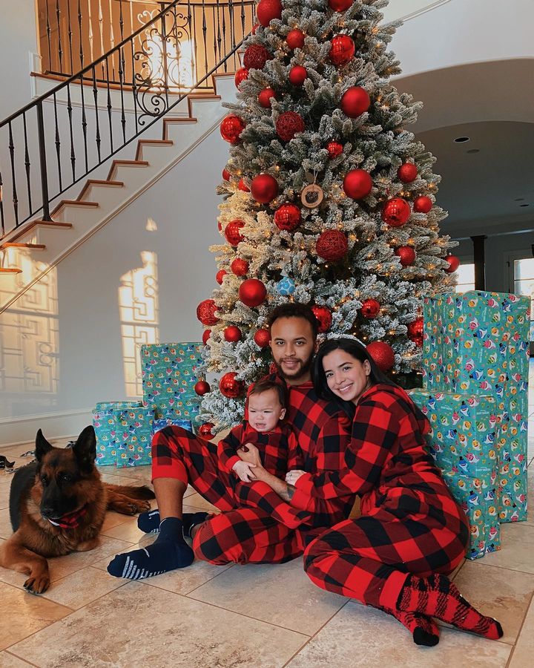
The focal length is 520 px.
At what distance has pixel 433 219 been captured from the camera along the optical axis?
9.14 feet

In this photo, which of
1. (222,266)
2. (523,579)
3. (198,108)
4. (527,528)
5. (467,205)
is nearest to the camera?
(523,579)

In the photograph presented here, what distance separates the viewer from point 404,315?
2525 millimetres

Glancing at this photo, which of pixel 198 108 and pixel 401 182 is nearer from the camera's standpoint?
pixel 401 182

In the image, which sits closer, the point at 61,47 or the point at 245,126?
the point at 245,126

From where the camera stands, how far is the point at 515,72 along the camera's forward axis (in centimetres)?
359

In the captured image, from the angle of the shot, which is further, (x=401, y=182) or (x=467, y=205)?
(x=467, y=205)

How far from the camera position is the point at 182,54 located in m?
6.62

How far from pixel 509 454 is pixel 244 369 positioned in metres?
1.25

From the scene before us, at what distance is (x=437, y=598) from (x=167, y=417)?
240 cm

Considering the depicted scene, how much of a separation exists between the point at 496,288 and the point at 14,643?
12.7m

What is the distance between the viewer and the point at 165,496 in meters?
1.89

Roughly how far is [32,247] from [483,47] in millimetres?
3488

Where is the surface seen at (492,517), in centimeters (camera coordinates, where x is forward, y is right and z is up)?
(184, 79, -64)

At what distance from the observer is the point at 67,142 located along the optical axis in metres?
5.37

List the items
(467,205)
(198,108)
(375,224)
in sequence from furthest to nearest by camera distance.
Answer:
(467,205) → (198,108) → (375,224)

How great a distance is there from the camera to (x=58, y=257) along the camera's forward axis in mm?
4098

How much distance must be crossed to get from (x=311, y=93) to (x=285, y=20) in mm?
439

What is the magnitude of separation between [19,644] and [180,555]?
0.54 metres

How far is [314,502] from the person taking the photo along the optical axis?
171 cm

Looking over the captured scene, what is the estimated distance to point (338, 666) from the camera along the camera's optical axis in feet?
4.03

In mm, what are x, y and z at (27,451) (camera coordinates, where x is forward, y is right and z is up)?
(3648, -1667, -819)

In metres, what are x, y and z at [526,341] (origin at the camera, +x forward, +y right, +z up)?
(2.02, 1.00, -0.03)
